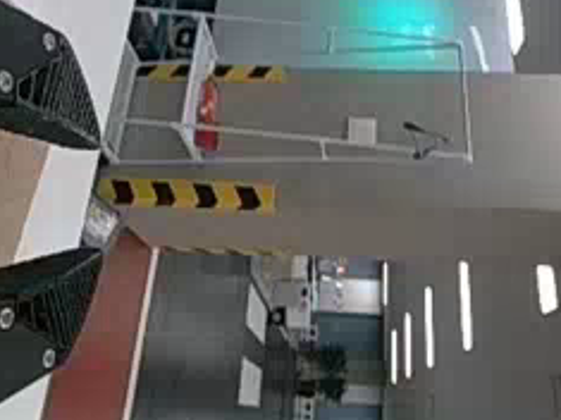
distance camera to the point at x=507, y=254: 256cm
more distant of the point at x=156, y=371 / the point at x=290, y=56: the point at x=156, y=371
the point at x=464, y=278/the point at x=387, y=27 farther from lens: the point at x=464, y=278
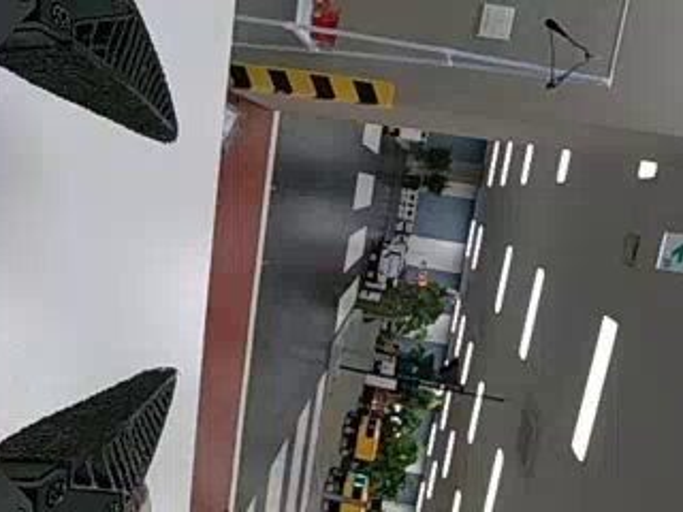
distance camera to the point at x=466, y=193: 1279cm
more distant of the point at x=543, y=86 / the point at x=617, y=246: the point at x=617, y=246
the point at x=336, y=459/the point at x=216, y=150 farther from lens: the point at x=336, y=459
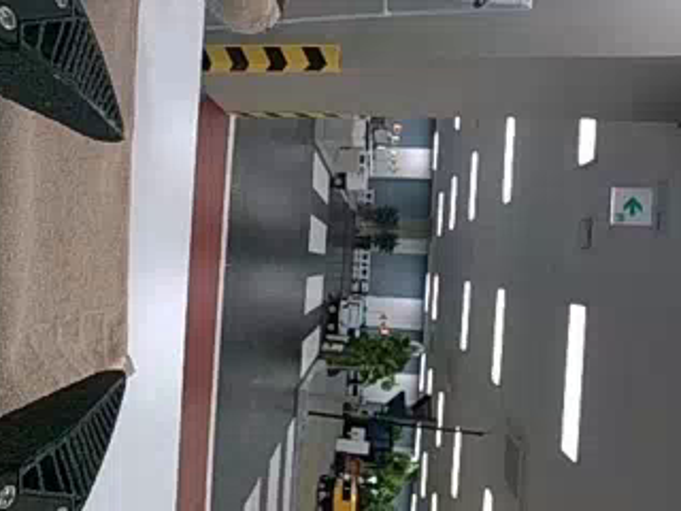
distance camera to the point at x=256, y=471: 440cm
more distant of the point at x=379, y=369 / the point at x=669, y=414: the point at x=379, y=369
the point at x=447, y=90/the point at x=607, y=414 farther from lens: the point at x=607, y=414
